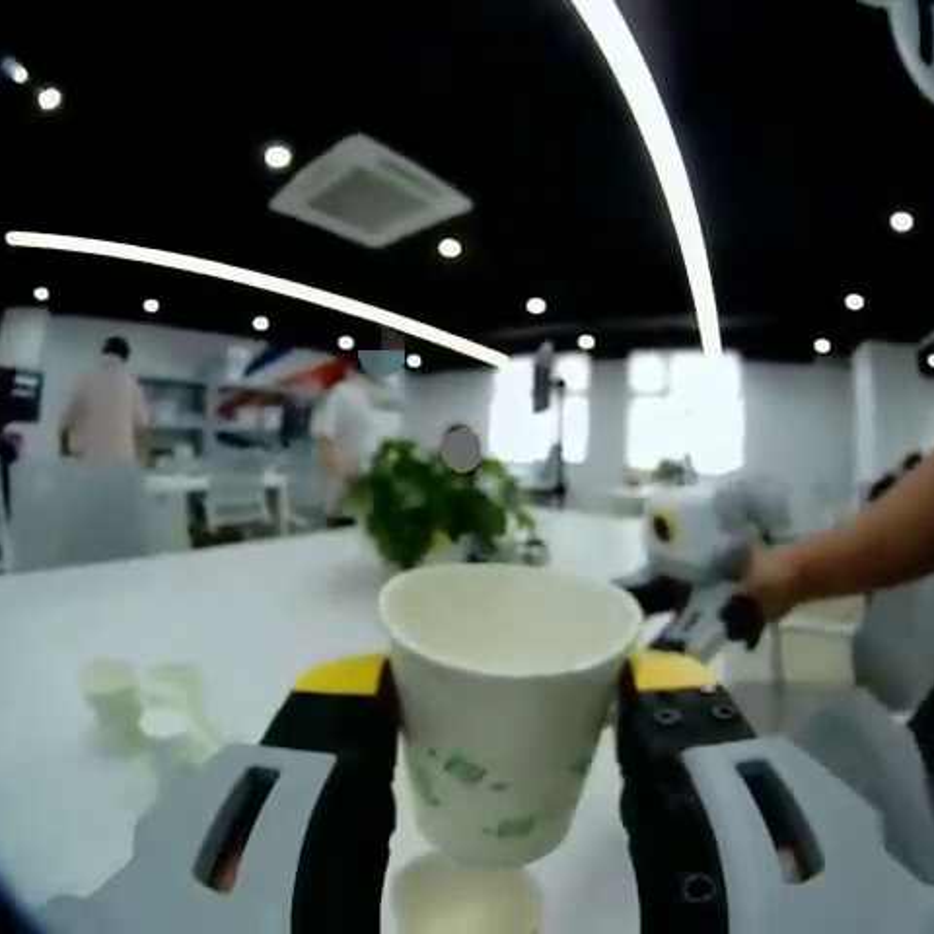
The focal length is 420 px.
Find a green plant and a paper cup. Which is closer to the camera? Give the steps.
Green plant: pixel (409, 501), depth ≈ 71.0 cm
Paper cup: pixel (483, 701), depth ≈ 7.7 cm
Compare the depths: 7.7 < 71.0
Closer to the camera: paper cup
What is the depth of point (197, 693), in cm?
26.0
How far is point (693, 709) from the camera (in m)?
0.07
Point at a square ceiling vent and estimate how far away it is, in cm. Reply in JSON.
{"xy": [362, 193], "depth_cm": 186.9}
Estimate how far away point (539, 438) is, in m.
5.80
